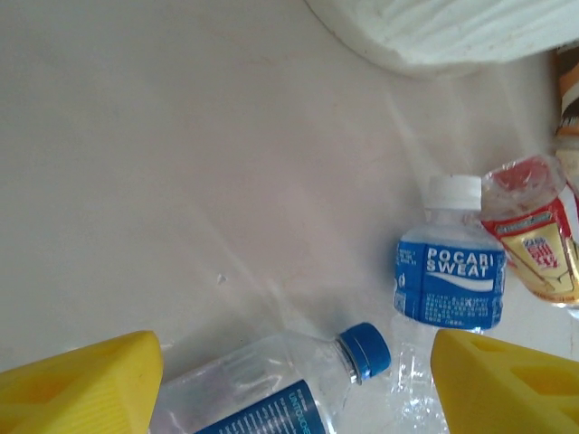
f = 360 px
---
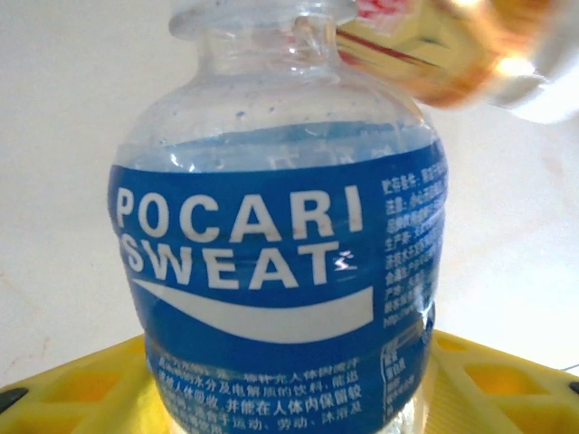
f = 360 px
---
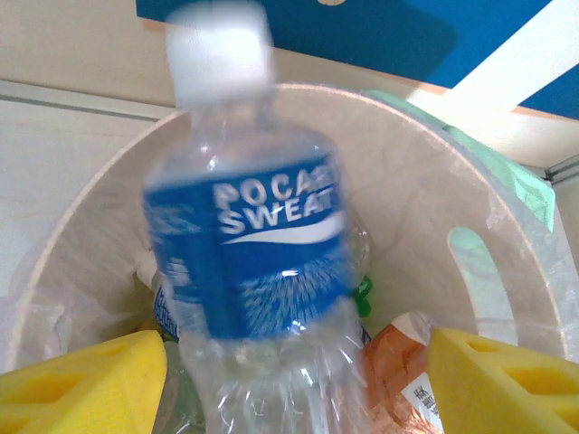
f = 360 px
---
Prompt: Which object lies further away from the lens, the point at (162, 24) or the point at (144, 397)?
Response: The point at (162, 24).

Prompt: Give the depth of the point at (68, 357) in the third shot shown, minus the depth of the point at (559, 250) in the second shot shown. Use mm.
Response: -115 millimetres.

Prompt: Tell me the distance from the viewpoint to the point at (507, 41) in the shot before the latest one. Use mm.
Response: 99 millimetres.

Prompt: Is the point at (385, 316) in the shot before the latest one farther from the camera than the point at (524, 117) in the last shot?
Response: No.

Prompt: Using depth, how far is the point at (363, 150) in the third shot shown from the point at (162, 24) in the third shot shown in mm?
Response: 290 millimetres.

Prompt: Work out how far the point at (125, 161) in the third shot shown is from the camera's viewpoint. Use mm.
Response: 154 millimetres.

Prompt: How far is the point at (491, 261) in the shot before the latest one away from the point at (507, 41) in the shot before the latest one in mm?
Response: 123 millimetres.

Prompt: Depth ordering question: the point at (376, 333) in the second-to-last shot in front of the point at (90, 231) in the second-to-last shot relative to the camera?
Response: Yes.

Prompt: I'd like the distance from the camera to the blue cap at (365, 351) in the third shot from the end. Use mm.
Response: 202 millimetres.

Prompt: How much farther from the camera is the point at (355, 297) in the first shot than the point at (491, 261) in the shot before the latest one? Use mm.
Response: 56 millimetres.

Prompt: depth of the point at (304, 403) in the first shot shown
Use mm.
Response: 175 millimetres.

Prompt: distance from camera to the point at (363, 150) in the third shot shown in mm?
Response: 239 millimetres.

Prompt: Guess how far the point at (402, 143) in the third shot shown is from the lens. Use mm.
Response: 224 millimetres.

